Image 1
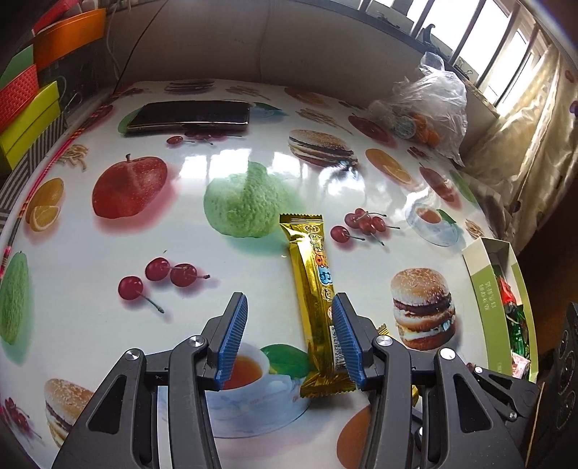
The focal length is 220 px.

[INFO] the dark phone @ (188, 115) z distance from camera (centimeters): 22.6
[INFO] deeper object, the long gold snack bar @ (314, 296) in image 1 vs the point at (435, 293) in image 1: point at (435, 293) in image 1
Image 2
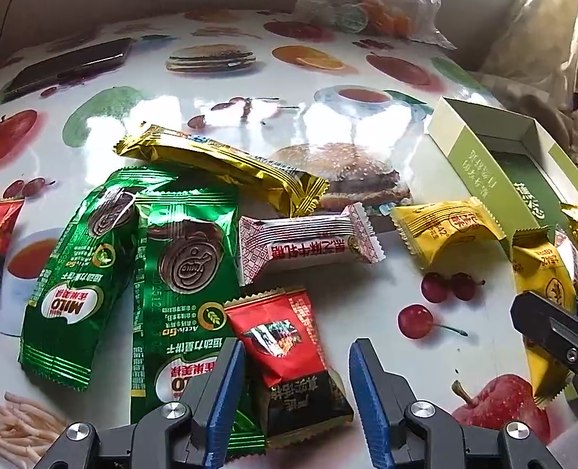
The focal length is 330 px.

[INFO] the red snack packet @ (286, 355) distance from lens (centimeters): 12.0
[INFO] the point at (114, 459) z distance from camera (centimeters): 5.8
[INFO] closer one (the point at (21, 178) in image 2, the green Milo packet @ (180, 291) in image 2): green Milo packet @ (180, 291) in image 2
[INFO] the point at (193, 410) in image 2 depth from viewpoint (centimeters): 7.5
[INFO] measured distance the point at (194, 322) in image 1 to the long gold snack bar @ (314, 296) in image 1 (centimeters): 7.8
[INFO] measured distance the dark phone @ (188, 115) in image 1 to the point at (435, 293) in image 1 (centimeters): 34.8
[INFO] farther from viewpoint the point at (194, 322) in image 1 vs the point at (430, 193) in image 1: point at (430, 193) in image 1
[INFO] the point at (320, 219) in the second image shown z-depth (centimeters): 15.6
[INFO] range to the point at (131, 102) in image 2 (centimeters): 23.8
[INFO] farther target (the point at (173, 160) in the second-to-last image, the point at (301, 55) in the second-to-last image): point at (301, 55) in the second-to-last image
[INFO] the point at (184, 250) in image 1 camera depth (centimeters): 14.9
